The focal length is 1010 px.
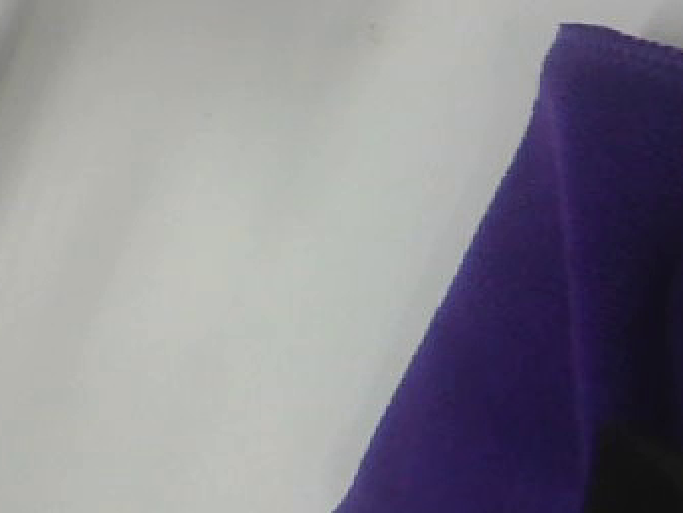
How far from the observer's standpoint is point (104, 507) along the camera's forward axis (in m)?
0.31

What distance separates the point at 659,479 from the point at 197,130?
0.779 feet

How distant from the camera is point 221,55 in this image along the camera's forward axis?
32.1cm

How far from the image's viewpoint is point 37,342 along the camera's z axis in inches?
13.42

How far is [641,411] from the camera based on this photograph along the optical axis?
191mm

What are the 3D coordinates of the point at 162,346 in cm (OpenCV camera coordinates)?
(-5.5, 2.8, 30.7)

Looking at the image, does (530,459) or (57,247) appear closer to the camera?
(530,459)

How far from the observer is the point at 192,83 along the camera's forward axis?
0.33 meters

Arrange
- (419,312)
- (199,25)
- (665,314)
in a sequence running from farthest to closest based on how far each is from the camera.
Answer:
(199,25), (419,312), (665,314)

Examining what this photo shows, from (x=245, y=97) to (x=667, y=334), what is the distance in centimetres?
16.1

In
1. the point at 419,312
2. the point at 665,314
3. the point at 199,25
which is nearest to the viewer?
the point at 665,314

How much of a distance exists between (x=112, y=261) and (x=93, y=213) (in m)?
0.02

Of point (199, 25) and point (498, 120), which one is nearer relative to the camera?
point (498, 120)

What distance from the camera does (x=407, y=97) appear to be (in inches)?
10.93

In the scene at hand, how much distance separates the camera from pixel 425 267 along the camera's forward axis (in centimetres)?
26.2

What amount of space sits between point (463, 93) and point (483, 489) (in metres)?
0.11

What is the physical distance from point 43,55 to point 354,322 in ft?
0.60

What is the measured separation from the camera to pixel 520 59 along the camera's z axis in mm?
262

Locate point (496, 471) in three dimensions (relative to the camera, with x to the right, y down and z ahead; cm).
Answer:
(3.2, 4.4, 21.2)

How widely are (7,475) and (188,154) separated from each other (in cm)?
12.5

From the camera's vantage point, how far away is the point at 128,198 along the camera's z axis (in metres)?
0.33

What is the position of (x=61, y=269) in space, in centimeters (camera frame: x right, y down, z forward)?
(-9.6, 0.5, 34.2)

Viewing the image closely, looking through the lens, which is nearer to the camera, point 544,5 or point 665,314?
point 665,314
